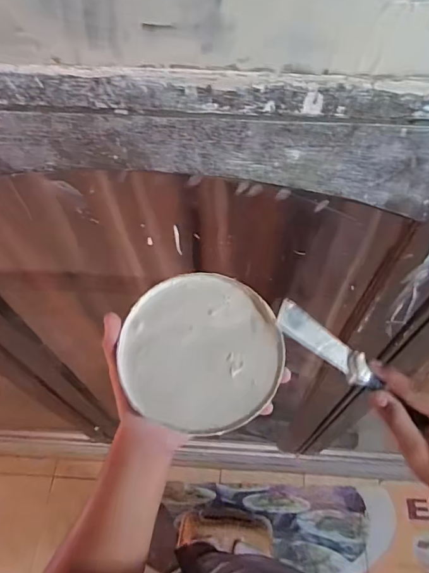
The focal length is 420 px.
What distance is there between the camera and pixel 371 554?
1.76 metres

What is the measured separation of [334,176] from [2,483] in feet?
6.92

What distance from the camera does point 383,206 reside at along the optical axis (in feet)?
1.39

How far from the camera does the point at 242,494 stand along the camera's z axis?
190.5 centimetres

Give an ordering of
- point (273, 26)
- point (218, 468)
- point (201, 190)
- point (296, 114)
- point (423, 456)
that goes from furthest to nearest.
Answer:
point (218, 468), point (201, 190), point (423, 456), point (296, 114), point (273, 26)

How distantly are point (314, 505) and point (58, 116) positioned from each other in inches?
79.55

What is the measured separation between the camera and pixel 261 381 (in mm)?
389

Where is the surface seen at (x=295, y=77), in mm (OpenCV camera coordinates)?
(59, -151, 300)

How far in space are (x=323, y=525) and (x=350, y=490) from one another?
193 mm

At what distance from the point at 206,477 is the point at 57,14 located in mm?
1961

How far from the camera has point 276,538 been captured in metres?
1.85

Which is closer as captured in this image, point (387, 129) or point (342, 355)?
point (387, 129)

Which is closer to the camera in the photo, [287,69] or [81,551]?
[287,69]

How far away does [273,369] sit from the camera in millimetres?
393

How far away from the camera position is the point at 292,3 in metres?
0.26

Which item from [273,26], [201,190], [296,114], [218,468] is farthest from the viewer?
[218,468]

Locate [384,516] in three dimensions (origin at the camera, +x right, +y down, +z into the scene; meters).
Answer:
(0.715, 0.964, 1.788)

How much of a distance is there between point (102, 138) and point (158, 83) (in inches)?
3.34

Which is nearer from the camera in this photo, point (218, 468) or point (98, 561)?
point (98, 561)

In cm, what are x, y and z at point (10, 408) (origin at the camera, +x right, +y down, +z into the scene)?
(-97.9, 58.6, 207.1)

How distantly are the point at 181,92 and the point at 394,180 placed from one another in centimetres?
21.3

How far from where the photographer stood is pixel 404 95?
1.007 feet

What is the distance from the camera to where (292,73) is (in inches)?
11.70
